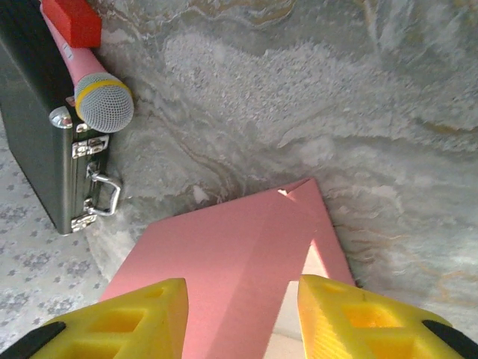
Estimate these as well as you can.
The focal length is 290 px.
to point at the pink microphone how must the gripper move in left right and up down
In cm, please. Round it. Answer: The move is 12 centimetres to the left and 2 centimetres up.
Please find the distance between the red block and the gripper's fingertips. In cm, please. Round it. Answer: Looks like 29 centimetres.
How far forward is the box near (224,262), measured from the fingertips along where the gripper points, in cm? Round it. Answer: 6 centimetres.
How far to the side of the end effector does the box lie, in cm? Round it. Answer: My estimate is 1 centimetre to the left.
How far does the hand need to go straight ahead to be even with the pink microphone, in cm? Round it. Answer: About 19 centimetres, forward only.
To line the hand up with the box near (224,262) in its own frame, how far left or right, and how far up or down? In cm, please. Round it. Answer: The in-plane displacement from the gripper axis to the box near (224,262) amounts to 1 centimetre to the left and 4 centimetres down.
